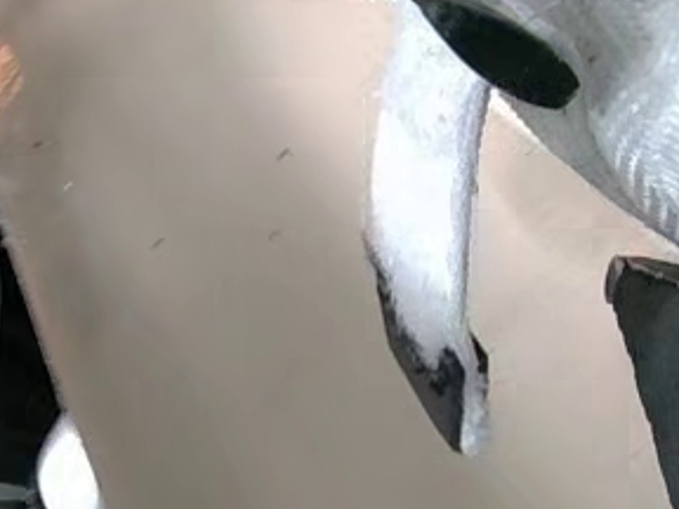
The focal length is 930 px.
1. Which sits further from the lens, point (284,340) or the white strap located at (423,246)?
Point (284,340)
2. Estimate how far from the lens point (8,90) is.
Approx. 289 mm
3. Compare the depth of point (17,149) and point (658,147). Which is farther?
Point (17,149)
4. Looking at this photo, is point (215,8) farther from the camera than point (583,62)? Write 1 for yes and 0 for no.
1
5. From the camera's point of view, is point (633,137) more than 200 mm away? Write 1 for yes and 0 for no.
0
